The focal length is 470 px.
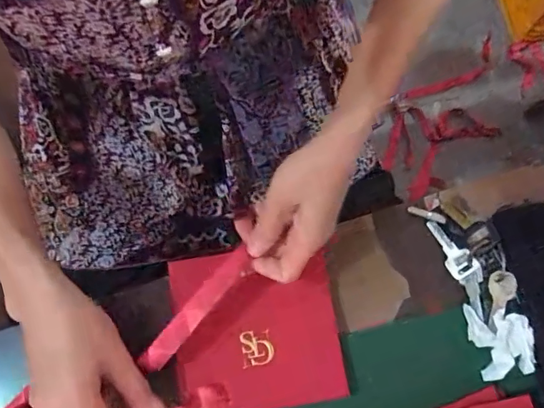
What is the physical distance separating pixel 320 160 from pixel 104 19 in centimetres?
18.0

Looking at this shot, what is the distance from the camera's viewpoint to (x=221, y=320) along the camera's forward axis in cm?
40.6

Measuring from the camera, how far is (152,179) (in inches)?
21.19

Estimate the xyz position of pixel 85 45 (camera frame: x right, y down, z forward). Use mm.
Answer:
(-143, -121, 371)

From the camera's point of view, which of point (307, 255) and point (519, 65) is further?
point (519, 65)

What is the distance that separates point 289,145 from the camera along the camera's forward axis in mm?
526

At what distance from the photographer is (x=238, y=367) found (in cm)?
38.9

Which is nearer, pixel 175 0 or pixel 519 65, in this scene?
pixel 175 0

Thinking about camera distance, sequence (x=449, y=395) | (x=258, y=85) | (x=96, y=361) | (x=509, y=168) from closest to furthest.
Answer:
(x=96, y=361) < (x=449, y=395) < (x=258, y=85) < (x=509, y=168)

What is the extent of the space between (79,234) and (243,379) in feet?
0.890

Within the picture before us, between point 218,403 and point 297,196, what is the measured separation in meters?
0.184

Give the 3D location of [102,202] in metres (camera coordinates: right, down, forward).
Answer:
(-0.194, -0.001, 0.542)

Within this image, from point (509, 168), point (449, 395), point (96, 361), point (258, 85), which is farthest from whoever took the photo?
point (509, 168)

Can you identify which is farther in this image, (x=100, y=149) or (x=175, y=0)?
(x=100, y=149)

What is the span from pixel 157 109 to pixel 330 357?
0.296 meters

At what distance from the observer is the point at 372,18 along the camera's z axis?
1.324ft

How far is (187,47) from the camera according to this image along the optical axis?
0.388 meters

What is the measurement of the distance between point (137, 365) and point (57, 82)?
30.4cm

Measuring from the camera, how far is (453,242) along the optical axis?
1.406 feet

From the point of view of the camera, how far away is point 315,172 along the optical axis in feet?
1.111

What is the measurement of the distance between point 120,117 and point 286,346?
288 mm

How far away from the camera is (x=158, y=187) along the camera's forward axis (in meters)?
0.544

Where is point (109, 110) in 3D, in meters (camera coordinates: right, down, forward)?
(-0.164, -0.094, 0.486)
